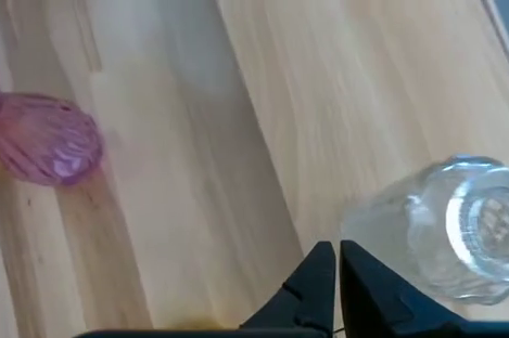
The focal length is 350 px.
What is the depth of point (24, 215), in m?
0.257
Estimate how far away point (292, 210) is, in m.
0.233
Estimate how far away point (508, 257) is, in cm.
12.2
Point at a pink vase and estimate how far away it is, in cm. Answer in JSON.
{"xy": [41, 137], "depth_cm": 20.8}
